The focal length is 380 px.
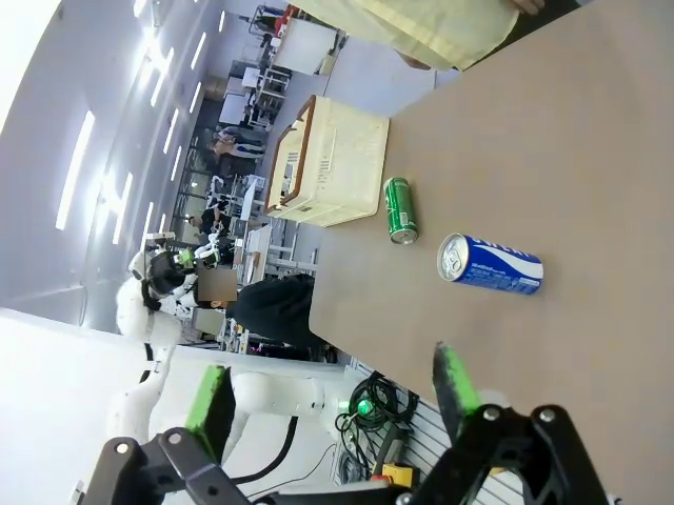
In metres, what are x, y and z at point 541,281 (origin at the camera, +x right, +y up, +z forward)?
(0.253, -0.027, 0.424)

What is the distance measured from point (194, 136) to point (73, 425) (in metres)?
4.327

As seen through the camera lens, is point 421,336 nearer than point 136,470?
No

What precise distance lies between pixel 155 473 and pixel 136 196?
5.148 m

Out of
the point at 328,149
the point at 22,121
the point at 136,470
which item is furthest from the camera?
the point at 22,121

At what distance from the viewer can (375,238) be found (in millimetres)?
880

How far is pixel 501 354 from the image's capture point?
465 mm

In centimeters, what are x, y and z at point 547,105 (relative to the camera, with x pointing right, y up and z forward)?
(29.0, 21.3, 44.2)

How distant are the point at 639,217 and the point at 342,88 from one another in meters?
4.252

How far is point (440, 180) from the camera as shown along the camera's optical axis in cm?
66.7

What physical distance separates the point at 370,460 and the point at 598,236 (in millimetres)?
813

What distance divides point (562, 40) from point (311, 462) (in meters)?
1.447

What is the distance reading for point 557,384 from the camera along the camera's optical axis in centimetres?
37.0

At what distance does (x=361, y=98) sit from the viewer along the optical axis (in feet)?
11.387

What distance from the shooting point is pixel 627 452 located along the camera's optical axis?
261 millimetres

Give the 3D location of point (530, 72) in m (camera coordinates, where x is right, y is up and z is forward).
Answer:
(0.290, 0.282, 0.473)

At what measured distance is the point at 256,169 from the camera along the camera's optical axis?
5082mm

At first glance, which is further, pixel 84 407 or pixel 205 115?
pixel 205 115

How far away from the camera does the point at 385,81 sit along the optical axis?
2983 mm

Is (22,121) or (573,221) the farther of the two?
(22,121)

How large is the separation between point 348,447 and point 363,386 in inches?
7.71

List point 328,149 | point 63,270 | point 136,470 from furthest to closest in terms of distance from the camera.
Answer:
point 63,270 > point 328,149 > point 136,470

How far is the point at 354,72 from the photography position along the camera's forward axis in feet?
12.503
